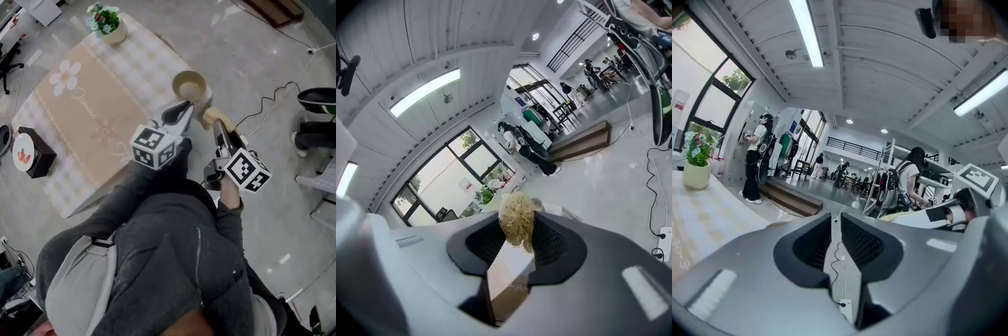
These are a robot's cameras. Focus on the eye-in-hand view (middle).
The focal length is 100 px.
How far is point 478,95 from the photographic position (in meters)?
2.509

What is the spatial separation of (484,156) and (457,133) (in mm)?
1103

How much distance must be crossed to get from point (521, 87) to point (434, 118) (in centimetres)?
403.8

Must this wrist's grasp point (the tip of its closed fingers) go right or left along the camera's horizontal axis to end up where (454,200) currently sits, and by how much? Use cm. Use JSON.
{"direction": "left", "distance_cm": 140.8}

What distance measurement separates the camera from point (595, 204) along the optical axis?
730 millimetres

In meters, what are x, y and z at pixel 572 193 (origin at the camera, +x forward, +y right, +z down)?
(1.132, 0.920, 0.358)

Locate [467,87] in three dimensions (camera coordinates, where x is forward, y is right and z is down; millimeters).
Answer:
(1982, -961, -1940)

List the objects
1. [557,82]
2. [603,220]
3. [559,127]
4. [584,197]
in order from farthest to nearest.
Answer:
[557,82], [559,127], [584,197], [603,220]

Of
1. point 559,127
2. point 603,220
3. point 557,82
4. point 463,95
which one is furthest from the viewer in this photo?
point 557,82

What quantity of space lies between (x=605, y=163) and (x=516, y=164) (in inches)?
75.25

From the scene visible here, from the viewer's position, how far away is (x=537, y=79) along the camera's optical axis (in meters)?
4.324

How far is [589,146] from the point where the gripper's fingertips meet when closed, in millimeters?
1994

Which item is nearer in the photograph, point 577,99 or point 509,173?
point 509,173

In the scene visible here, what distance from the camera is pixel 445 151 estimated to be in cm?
279.5

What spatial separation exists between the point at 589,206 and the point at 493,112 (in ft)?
11.415

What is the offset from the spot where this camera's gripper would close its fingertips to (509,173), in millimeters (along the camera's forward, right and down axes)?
(2764, 149, 114)

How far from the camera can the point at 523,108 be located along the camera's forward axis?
127.94 inches

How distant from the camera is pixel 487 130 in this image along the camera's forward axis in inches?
96.34

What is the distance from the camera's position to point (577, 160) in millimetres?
1533

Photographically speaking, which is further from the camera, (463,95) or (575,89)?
(575,89)

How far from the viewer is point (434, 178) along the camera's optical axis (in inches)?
103.10

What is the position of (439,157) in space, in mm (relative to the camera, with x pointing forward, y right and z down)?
(2734, -1924, -300)

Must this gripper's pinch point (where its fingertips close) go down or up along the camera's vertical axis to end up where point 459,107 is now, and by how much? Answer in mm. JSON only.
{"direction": "up", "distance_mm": 1705}

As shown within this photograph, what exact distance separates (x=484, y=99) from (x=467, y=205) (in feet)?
10.919

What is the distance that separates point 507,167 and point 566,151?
1786mm

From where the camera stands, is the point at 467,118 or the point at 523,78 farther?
the point at 523,78

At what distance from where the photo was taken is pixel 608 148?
102.5 cm
